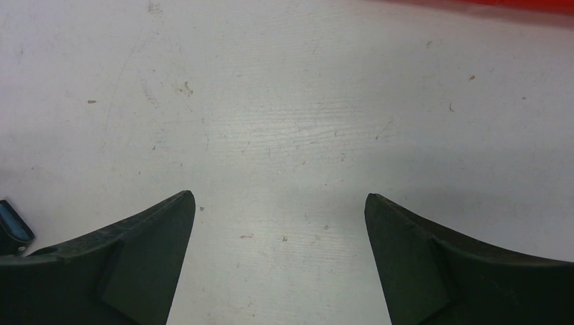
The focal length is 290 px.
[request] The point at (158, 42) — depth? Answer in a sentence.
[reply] Its depth is about 317 millimetres.
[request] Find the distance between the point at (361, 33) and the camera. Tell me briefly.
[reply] Roughly 266 millimetres.
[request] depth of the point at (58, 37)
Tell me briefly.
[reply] About 350 millimetres.
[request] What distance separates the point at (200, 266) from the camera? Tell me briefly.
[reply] Around 315 millimetres.
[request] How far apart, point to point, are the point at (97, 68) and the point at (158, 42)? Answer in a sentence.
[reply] The distance is about 85 millimetres.
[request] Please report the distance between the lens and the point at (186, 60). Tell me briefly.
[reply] Roughly 310 millimetres.
